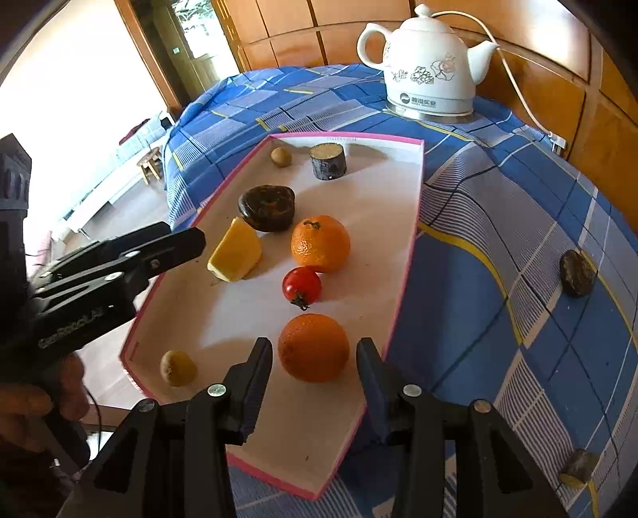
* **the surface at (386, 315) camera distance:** 15.2 cm.
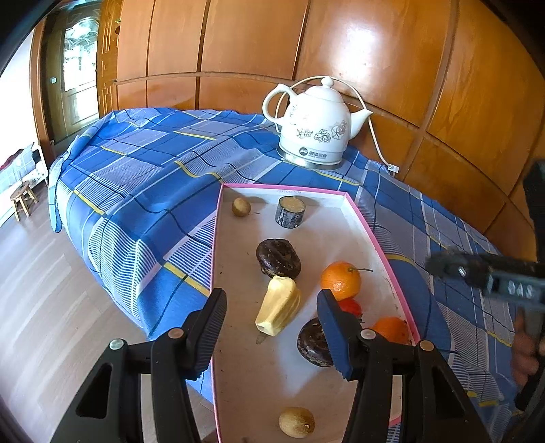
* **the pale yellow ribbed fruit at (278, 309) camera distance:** 15.4 cm.
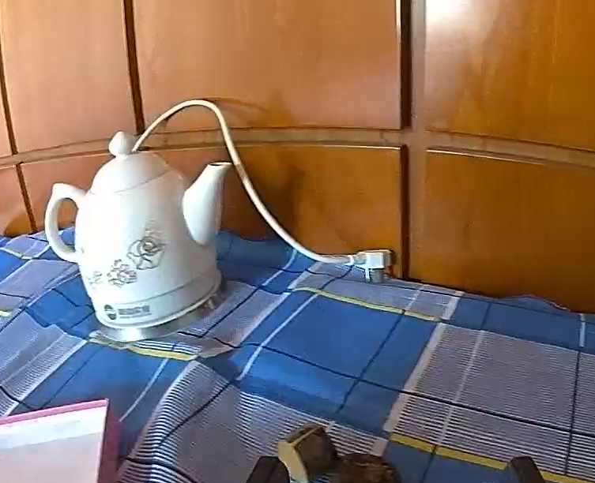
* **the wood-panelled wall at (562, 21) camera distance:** 36.5 cm.
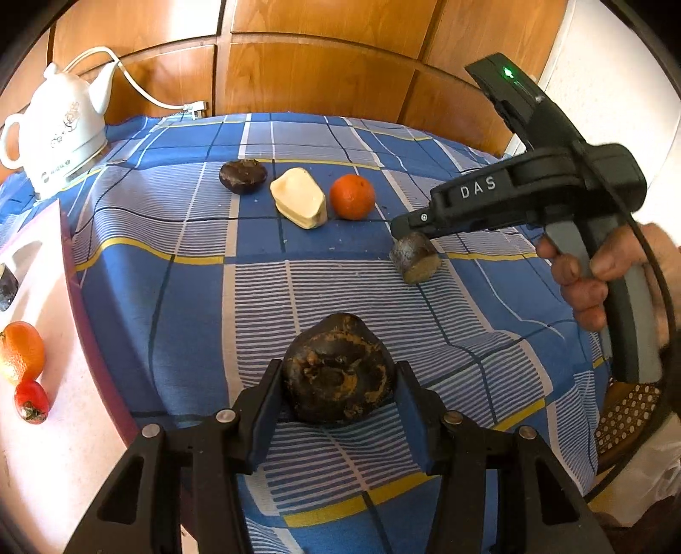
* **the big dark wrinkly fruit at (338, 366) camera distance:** 9.6 cm.
